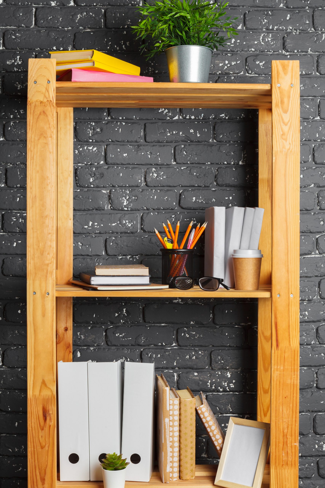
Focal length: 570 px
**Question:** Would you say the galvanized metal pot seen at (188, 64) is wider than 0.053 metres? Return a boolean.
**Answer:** True

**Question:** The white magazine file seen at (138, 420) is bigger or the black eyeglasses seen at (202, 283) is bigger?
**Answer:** Looks like the white magazine file.

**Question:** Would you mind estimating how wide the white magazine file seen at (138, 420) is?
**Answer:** Best guess: 0.08 metres.

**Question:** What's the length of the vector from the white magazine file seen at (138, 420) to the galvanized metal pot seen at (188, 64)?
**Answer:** Best guess: 0.96 metres.

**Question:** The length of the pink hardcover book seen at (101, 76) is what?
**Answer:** That's around 0.24 metres.

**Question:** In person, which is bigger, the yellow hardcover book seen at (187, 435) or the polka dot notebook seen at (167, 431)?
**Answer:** The polka dot notebook, in real size.

